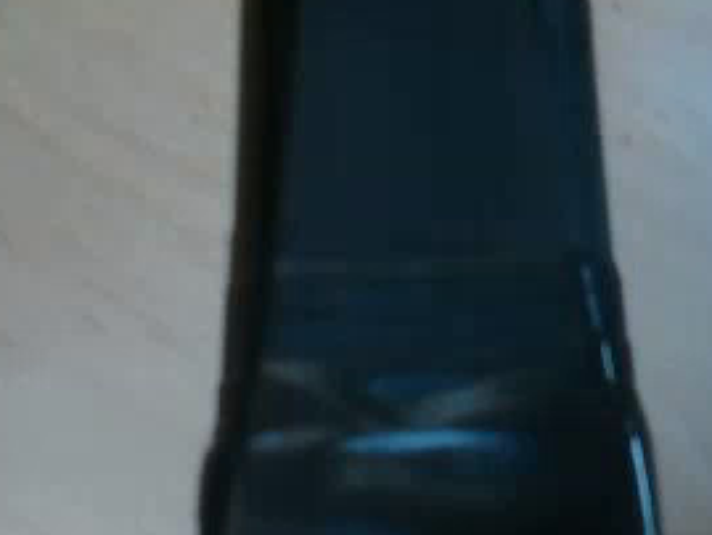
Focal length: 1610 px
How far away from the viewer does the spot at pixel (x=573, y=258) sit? It's about 3.6 inches away.
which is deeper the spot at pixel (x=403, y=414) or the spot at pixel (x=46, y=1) It's the spot at pixel (x=46, y=1).
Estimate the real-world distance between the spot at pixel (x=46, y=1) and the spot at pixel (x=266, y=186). It comes to 4.9 inches.
